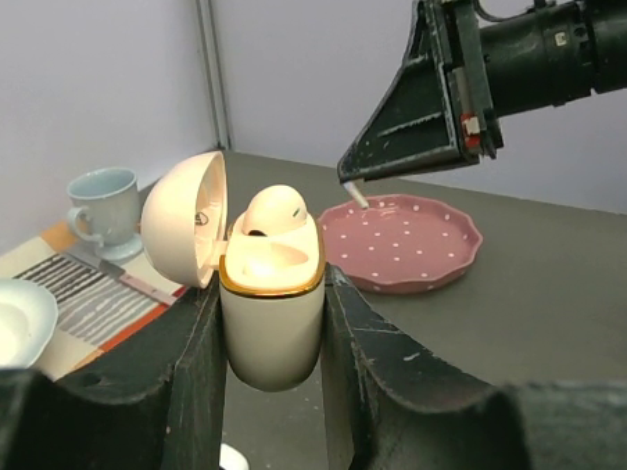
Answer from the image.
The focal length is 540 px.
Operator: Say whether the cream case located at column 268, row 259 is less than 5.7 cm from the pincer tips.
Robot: yep
